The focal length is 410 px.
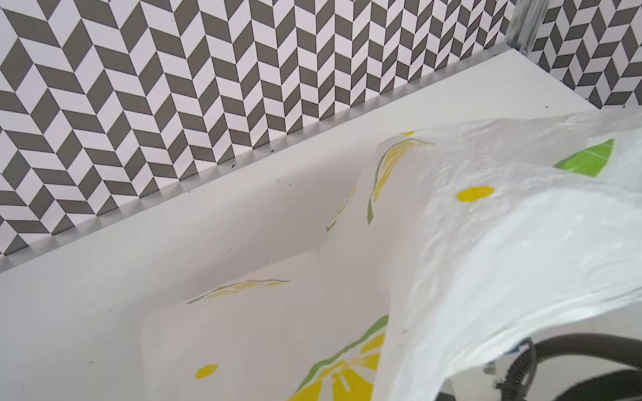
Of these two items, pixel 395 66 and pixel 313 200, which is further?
pixel 395 66

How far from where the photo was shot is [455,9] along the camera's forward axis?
23.58 inches

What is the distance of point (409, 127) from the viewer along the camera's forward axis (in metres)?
0.55

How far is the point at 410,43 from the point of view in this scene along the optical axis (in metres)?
0.59

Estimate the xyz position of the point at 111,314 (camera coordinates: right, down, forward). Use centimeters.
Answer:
(-19.9, 10.4, 37.5)

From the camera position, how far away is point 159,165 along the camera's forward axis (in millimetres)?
481

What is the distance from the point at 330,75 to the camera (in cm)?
54.4

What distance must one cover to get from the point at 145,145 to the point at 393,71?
337 millimetres

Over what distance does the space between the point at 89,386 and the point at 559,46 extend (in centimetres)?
74.3

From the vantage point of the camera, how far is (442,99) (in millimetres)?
587

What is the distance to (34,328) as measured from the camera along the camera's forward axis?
0.36m

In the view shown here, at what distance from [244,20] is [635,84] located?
1.683 ft

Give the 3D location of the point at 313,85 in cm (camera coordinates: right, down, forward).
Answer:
(-0.7, -12.6, 53.9)

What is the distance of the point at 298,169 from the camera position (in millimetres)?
497

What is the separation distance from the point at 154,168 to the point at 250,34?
171 mm

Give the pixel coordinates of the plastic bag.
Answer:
(547, 247)

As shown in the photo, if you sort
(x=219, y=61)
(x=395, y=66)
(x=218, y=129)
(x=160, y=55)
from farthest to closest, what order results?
(x=395, y=66) > (x=218, y=129) > (x=219, y=61) > (x=160, y=55)

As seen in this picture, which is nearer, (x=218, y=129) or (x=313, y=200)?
(x=313, y=200)
